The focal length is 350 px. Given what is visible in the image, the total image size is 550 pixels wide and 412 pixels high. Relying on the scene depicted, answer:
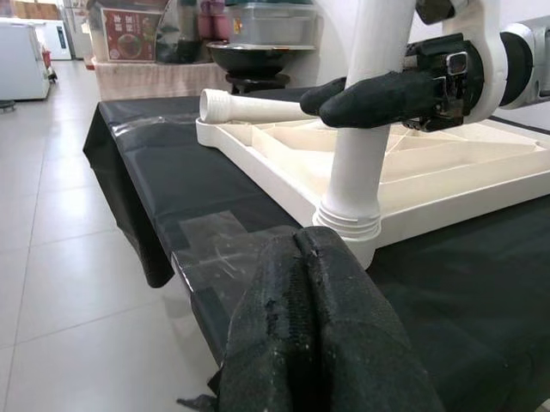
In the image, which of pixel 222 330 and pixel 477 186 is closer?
pixel 222 330

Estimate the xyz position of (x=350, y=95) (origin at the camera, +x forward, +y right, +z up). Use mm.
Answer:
(207, 40, 64)

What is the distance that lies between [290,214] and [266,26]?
1.06 metres

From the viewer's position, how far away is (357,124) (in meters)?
0.22

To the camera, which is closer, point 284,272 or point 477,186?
point 284,272

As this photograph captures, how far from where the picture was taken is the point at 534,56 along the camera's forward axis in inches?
9.08

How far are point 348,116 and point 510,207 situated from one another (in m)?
0.29

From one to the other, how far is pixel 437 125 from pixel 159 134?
0.46 m

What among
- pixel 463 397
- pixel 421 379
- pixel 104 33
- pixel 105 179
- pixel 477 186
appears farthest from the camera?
pixel 104 33

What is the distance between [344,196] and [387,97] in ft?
0.28

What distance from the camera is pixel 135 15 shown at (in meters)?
1.32

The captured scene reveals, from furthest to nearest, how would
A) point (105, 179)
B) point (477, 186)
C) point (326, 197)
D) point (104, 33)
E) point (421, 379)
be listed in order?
1. point (104, 33)
2. point (105, 179)
3. point (477, 186)
4. point (326, 197)
5. point (421, 379)

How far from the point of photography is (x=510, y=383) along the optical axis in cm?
23.5

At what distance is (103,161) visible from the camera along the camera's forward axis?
835 millimetres

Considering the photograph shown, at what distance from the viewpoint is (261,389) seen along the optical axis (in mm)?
63

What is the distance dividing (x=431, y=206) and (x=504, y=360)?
14.2 cm

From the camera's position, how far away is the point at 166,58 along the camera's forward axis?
1.42 metres

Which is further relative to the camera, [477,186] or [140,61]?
[140,61]

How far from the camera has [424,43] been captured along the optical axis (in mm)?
224

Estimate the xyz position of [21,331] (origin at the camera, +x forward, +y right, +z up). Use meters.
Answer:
(1.037, -0.776, -0.384)

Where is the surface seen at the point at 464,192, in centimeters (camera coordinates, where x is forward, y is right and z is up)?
(35.1, 18.2, 1.0)

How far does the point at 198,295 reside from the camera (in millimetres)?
266
